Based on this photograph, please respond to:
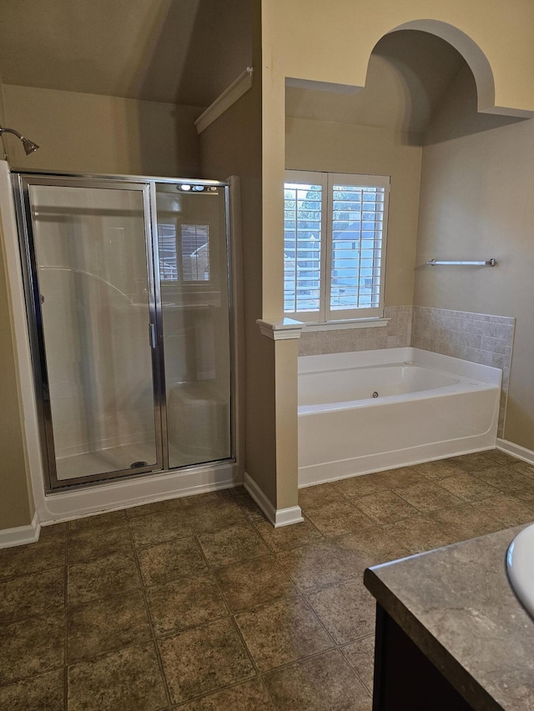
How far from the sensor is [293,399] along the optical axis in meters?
2.47

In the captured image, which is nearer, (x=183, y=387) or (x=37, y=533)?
(x=37, y=533)

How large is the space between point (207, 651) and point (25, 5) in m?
3.11

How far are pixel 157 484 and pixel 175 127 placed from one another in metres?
2.39

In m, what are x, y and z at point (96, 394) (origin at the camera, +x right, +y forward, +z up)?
(-1.15, 3.25, -0.27)

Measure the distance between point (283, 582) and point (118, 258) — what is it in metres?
2.04

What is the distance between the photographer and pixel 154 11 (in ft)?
8.57

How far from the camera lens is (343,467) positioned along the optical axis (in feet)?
9.93

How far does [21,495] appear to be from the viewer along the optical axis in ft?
7.76

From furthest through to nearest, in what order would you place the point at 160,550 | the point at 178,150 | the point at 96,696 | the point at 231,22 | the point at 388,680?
1. the point at 178,150
2. the point at 231,22
3. the point at 160,550
4. the point at 96,696
5. the point at 388,680

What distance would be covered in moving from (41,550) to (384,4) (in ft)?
10.4

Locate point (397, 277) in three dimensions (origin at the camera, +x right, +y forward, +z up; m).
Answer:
(1.12, 4.12, 0.67)

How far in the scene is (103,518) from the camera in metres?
2.61

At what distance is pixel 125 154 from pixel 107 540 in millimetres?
2432

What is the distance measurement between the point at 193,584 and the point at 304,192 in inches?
110

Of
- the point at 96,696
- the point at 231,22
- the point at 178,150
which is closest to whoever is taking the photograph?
the point at 96,696

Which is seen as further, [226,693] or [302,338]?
[302,338]

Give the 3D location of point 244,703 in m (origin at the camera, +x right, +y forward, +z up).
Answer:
(-0.07, 1.51, -1.10)

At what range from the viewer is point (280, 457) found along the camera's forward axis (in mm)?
2492

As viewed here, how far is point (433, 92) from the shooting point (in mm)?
3650

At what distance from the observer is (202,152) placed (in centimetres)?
336

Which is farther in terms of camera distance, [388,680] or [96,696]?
[96,696]

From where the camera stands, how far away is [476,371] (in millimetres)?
3590
